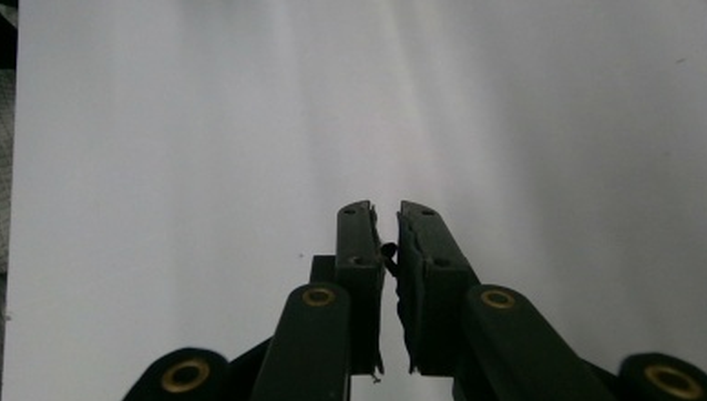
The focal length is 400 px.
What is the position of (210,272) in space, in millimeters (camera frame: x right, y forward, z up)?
(-55, 150, -28)

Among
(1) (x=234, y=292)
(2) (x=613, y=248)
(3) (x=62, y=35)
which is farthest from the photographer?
(3) (x=62, y=35)

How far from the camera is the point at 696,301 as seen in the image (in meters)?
0.118

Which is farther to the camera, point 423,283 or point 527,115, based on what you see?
point 527,115

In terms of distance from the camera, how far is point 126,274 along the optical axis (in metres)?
0.157

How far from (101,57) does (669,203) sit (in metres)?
0.246

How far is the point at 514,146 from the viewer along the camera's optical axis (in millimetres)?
141

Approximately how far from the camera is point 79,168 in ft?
0.578

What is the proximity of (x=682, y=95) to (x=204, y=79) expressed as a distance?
0.603 feet

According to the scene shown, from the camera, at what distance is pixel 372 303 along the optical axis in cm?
7.8

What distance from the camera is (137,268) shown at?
157mm

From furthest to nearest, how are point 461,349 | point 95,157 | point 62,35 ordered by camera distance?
point 62,35, point 95,157, point 461,349

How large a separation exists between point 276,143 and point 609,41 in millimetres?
130

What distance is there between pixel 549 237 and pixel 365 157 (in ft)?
0.227

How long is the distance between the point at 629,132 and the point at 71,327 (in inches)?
8.66

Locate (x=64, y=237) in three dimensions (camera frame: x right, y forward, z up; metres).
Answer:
(-0.125, 0.167, -0.016)

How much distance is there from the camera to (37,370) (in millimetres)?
152

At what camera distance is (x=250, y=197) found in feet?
0.511

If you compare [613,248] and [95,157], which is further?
[95,157]

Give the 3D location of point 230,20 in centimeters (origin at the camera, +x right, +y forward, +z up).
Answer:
(-5.8, 18.4, 8.4)

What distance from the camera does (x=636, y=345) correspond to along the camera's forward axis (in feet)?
0.385

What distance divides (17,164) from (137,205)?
7.2 centimetres

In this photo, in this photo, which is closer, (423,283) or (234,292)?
(423,283)
